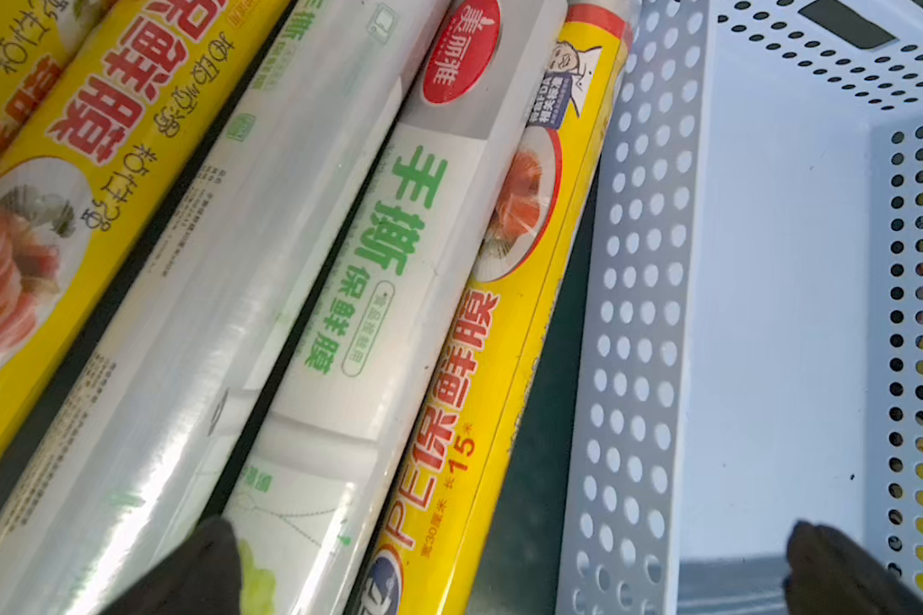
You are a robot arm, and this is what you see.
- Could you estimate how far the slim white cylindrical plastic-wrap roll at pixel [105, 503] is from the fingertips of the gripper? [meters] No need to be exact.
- 0.13m
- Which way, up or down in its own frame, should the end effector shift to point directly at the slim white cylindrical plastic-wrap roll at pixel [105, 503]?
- Down
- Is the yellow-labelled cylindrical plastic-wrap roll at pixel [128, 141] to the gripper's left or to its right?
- Left
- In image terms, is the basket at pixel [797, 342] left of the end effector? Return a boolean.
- False
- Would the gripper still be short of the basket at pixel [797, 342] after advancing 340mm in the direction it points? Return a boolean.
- False
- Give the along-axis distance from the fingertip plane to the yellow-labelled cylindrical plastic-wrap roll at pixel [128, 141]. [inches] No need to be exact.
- 4in
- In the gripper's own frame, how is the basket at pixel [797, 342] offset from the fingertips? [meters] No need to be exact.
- 0.18m right, then 0.13m down, then 0.23m forward
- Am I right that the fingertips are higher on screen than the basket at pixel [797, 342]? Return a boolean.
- False
